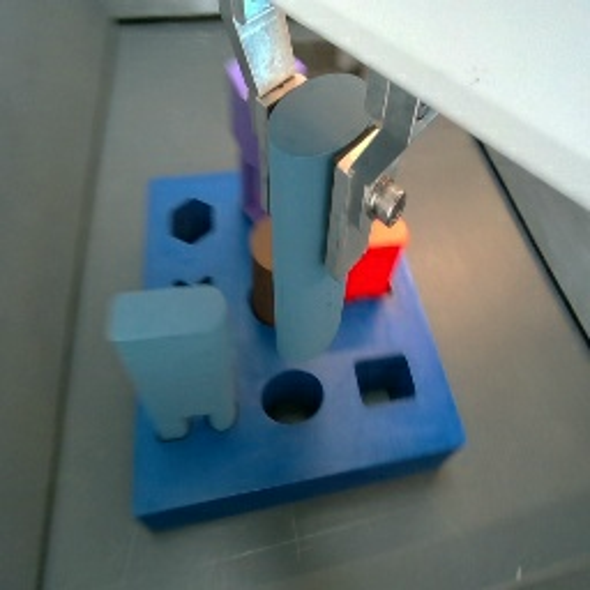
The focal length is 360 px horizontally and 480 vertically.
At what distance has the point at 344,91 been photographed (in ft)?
0.427

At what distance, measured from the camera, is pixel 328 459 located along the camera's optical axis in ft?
0.804

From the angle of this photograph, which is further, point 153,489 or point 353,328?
point 353,328

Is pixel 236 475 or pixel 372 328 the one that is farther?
pixel 372 328

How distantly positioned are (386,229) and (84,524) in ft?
0.904

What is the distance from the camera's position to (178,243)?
1.037 ft

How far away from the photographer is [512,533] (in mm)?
279

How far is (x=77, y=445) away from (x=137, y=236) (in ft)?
0.551

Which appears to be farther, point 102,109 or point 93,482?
point 102,109

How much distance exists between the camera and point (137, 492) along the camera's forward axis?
23.0 cm

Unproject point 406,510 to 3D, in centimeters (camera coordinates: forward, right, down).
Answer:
(28.1, 9.3, 12.5)

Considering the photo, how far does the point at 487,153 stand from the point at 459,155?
0.041 meters

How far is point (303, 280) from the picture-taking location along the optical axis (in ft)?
0.514

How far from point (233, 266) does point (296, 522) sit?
161mm

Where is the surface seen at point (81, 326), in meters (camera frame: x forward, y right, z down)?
(0.332, -0.191, 0.020)

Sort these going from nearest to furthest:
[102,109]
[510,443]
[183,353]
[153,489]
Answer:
[183,353] → [153,489] → [510,443] → [102,109]

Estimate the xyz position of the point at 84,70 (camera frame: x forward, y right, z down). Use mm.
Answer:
(453, -259, -217)

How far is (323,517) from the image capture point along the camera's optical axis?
0.902 ft

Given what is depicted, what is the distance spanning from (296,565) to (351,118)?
0.236 meters

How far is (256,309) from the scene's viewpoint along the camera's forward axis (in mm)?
286

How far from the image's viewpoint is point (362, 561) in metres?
0.264

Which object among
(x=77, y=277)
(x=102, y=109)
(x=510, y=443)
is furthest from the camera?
(x=102, y=109)

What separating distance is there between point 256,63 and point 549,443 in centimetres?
34.2
